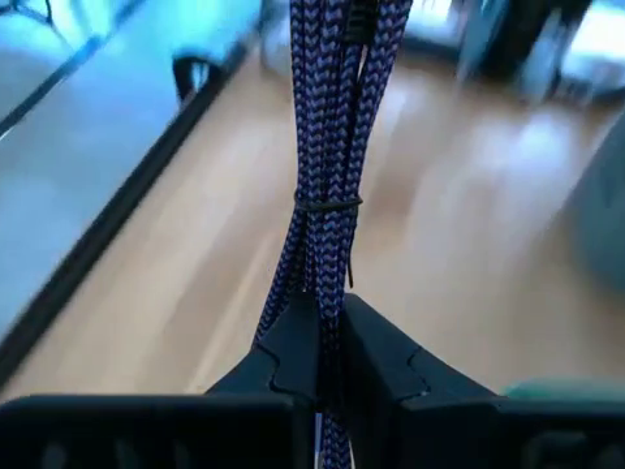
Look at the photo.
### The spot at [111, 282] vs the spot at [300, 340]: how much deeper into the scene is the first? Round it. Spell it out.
thirteen inches

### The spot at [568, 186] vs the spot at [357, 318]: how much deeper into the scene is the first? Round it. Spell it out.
seventeen inches

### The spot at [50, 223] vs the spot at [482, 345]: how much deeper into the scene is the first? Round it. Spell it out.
thirty-nine inches

